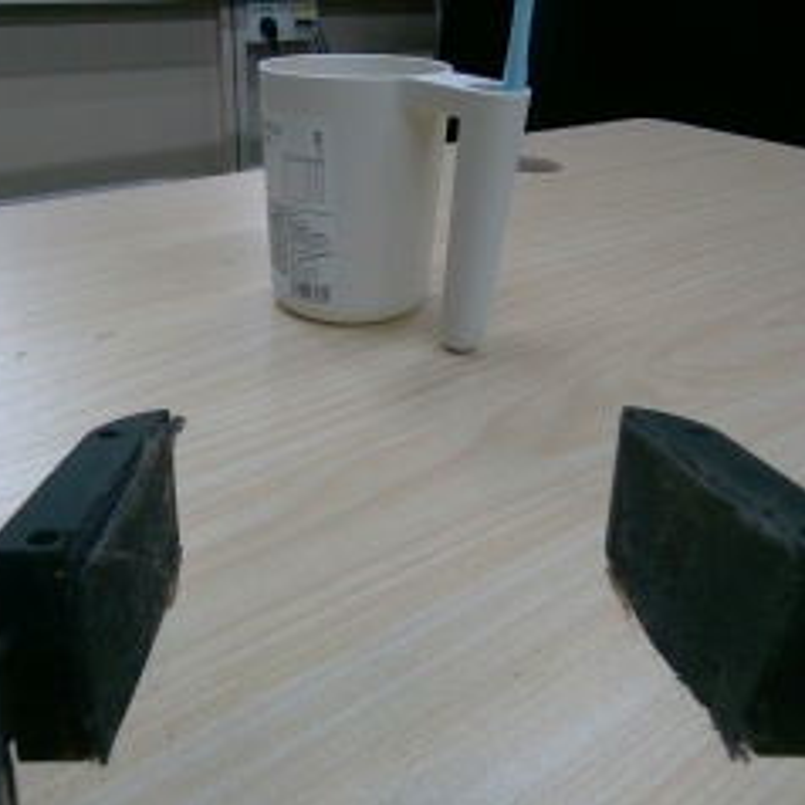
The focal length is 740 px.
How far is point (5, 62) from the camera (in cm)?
142.1
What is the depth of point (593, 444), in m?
0.241
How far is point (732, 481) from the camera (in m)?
0.077
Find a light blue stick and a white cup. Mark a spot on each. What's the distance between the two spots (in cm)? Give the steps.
Light blue stick: pixel (515, 76), depth ≈ 24.0 cm
White cup: pixel (356, 109), depth ≈ 25.8 cm
Offset in the image plane ≈ 5.2 cm
Depth offset = 25.8 − 24.0 = 1.8 cm
Total distance = √(offset in the image plane² + depth offset²) = √(5.2² + 1.8²) = 5.5 cm
